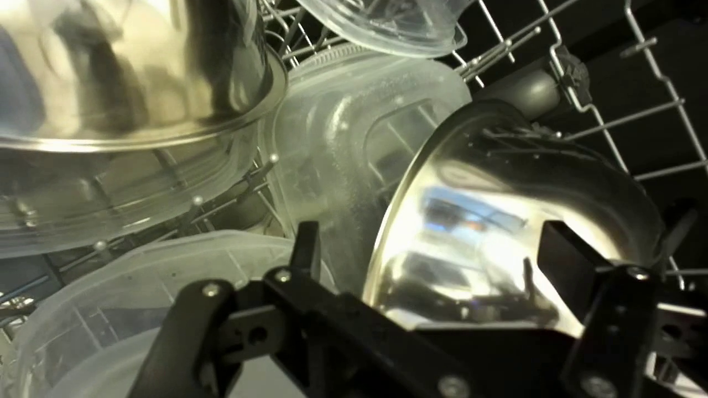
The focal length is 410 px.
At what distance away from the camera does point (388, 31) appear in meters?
0.260

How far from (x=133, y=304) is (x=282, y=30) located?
197mm

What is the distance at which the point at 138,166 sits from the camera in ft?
0.637

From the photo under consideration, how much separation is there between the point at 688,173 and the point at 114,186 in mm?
420

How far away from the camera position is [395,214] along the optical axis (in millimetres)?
195

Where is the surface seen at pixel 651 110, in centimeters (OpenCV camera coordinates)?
(24.1, -7.3, 33.1)

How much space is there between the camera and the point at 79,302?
0.577 feet

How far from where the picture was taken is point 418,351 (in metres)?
0.077

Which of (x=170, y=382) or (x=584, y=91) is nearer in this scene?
(x=170, y=382)

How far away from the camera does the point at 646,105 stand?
1.095ft

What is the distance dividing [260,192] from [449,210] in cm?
11.7

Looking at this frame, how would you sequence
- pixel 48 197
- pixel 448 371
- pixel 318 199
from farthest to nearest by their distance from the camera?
pixel 318 199
pixel 48 197
pixel 448 371

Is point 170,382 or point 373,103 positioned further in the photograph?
point 373,103

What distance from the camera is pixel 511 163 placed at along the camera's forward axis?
0.213 m

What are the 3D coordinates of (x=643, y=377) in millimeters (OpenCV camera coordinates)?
(51, 31, 72)

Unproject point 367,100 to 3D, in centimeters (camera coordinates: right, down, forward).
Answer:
(0.6, -5.5, 22.3)

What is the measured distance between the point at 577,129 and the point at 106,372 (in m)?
0.390

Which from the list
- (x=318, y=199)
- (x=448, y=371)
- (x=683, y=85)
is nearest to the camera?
(x=448, y=371)

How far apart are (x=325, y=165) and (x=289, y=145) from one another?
26 mm

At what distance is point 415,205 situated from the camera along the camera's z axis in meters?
0.200

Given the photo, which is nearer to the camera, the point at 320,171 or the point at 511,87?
the point at 320,171

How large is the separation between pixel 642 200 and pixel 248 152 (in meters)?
0.216

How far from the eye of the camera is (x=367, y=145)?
0.728 ft
